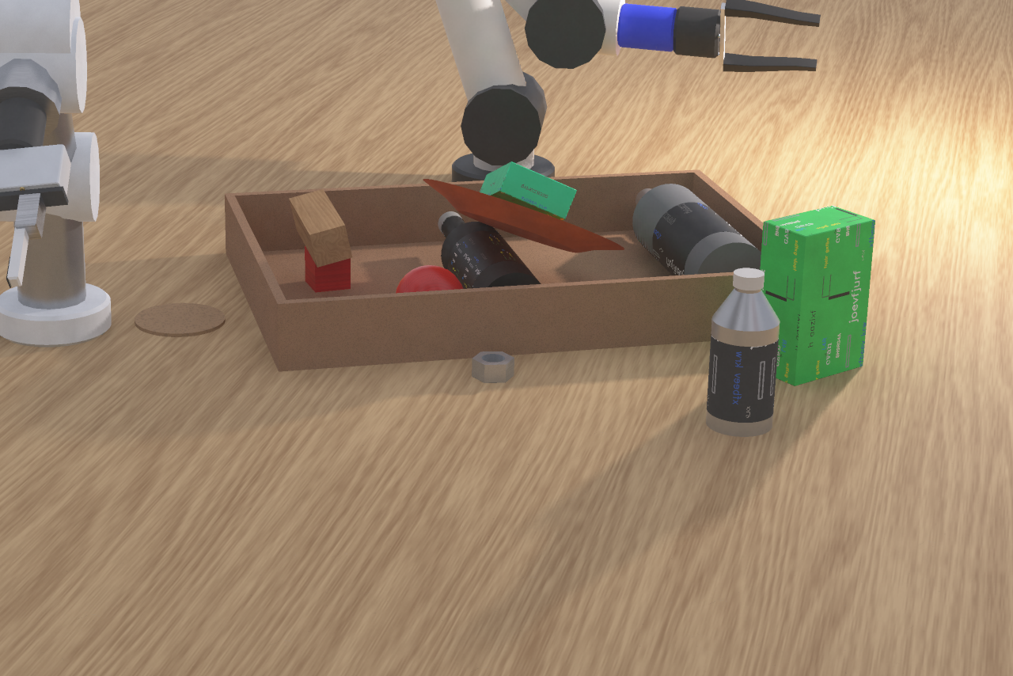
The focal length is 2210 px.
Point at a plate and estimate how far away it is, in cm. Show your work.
Position in the image: (521, 220)
Opposite edges: (441, 194), (607, 249)
Size in pixels = √((607 − 441)² + (249 − 194)²) = 175 px
Physical size ≈ 19.5 cm
Distance from the camera = focal length × physical size / size in pixels = 2210 × 19.5 / 175 = 246.3 cm
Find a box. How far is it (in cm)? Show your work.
Position in the image: (818, 290)
Opposite edges: (808, 382), (820, 208)
Size in pixels = √((820 − 808)² + (382 − 208)²) = 174 px
Physical size ≈ 18.3 cm
Distance from the camera = focal length × physical size / size in pixels = 2210 × 18.3 / 174 = 232.4 cm
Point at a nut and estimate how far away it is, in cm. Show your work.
Position in the image: (492, 366)
Opposite edges: (472, 367), (514, 367)
Size in pixels = 514 − 472 = 42 px
Physical size ≈ 4.4 cm
Distance from the camera = focal length × physical size / size in pixels = 2210 × 4.4 / 42 = 231.5 cm
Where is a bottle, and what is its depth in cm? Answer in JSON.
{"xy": [688, 233], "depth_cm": 252.6}
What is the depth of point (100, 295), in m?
2.414
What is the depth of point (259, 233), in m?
2.663
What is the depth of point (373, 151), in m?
3.110
